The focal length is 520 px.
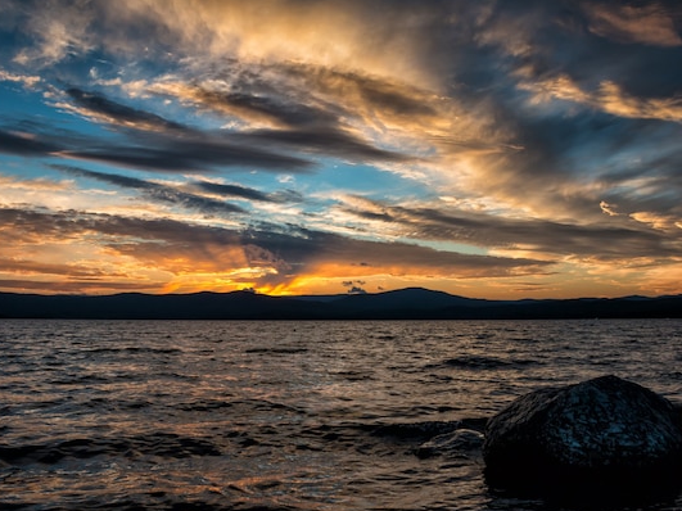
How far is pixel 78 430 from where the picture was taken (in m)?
11.6

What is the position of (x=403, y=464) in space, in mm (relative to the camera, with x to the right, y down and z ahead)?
(1139, 3779, 9292)

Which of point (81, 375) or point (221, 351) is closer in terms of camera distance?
point (81, 375)

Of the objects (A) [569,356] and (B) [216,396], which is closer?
(B) [216,396]

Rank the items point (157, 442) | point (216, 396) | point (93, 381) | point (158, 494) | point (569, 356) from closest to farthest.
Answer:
point (158, 494) → point (157, 442) → point (216, 396) → point (93, 381) → point (569, 356)

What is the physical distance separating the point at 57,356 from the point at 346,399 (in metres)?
26.1

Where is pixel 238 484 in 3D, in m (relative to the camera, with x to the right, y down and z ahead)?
(-1.58, 3.54, 7.93)

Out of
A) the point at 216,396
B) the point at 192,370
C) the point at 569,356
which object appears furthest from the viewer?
the point at 569,356

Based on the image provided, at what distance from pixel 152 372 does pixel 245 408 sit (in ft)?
37.7

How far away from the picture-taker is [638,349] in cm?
4199

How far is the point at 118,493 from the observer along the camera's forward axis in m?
7.37

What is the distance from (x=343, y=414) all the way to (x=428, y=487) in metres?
6.31

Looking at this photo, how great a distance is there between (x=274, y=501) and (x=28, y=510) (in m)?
3.15

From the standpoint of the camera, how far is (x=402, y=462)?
9394 mm

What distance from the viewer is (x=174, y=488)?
7690mm

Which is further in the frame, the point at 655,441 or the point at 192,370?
the point at 192,370

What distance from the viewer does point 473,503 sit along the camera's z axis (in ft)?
23.1

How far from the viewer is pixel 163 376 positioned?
2286 centimetres

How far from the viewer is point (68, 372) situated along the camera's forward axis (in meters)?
23.8

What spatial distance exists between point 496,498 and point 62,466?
7.17 m

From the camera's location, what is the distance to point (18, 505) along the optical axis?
22.6ft

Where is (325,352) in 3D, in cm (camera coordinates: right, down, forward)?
(-121, 774, 4097)

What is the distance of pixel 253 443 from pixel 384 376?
1290 centimetres
